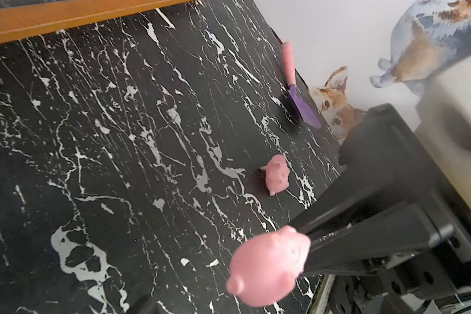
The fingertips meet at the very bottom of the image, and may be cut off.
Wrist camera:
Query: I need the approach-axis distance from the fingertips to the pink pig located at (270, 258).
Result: 0.021 metres
